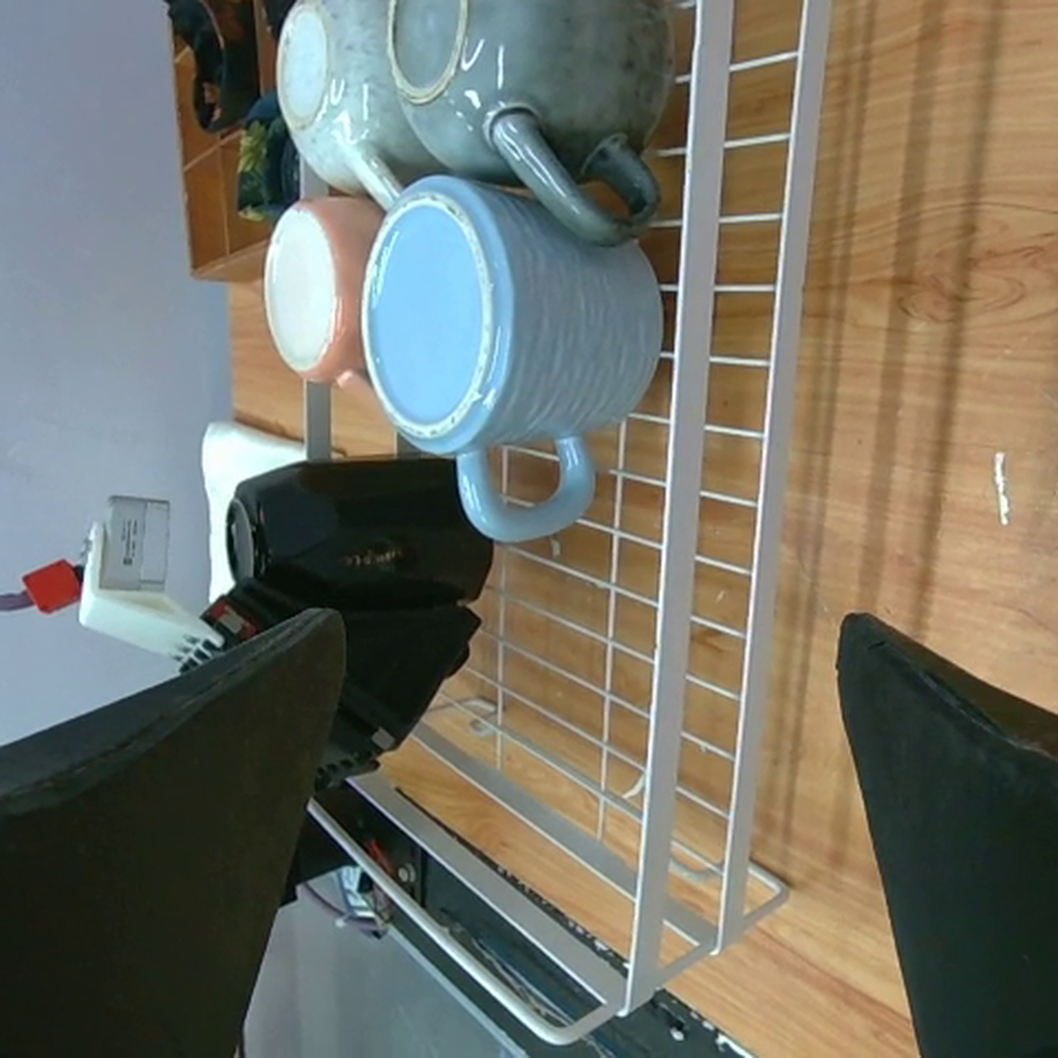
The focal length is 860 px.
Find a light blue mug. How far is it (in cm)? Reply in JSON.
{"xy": [514, 331], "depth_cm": 29.3}
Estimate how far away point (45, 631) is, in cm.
78.2
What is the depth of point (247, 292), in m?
0.76
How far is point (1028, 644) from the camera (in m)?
0.30
